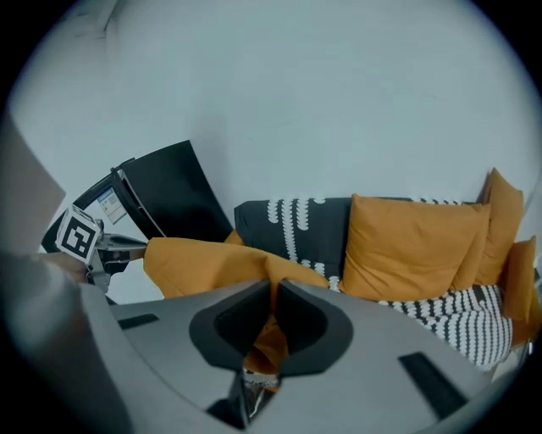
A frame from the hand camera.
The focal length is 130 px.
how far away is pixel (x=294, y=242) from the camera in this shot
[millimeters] 562 mm
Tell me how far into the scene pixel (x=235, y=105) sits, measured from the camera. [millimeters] 377 mm
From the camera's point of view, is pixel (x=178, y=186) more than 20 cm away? yep
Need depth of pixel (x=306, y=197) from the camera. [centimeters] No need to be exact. 52 cm
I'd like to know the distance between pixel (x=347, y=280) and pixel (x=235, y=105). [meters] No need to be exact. 0.77 m
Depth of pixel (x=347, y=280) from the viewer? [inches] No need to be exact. 16 in
